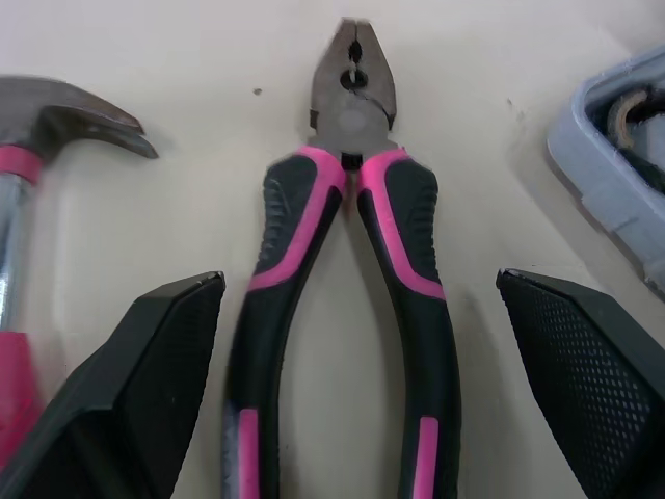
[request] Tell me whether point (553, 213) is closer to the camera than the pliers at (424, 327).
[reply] No
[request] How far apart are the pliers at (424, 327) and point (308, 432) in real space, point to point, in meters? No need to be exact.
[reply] 0.04
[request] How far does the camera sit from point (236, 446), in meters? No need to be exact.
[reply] 0.08
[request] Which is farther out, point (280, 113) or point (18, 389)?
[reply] point (280, 113)
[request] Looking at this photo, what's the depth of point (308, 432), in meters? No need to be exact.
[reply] 0.10
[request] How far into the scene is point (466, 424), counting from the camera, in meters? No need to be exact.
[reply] 0.10
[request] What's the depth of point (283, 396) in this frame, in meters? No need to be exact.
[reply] 0.10
